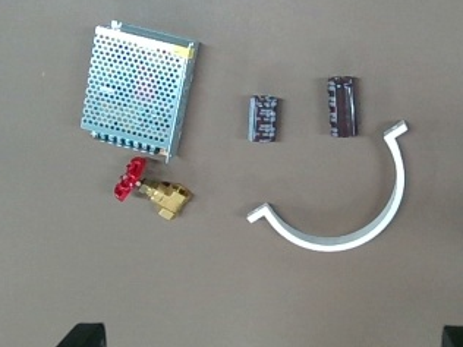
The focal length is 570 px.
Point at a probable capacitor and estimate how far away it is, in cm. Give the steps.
Position in the image: (345, 106)
Endpoints: (341, 76), (343, 136)
Size in the image = √((343 − 341)² + (136 − 76)²) = 60 px
True size ≈ 6.2 cm
Depth = focal length × true size / size in the image = 570 × 6.2 / 60 = 58.9 cm
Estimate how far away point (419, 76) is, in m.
0.60
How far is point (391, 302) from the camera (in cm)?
65.4
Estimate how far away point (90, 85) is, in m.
0.59
